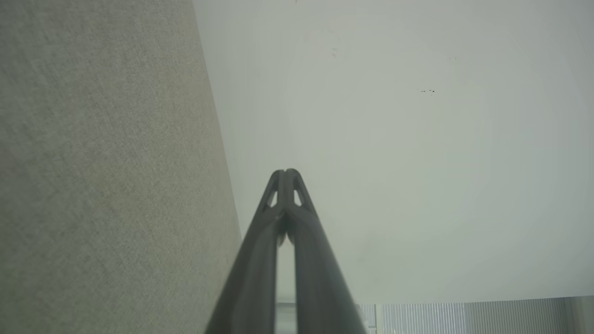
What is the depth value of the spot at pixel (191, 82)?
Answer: 28.4cm
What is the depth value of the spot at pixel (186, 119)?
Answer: 27.2cm
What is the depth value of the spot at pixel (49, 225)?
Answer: 12.5cm
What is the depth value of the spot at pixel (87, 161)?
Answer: 14.8cm
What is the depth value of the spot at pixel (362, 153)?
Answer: 66.2cm
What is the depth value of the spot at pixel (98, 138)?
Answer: 15.5cm
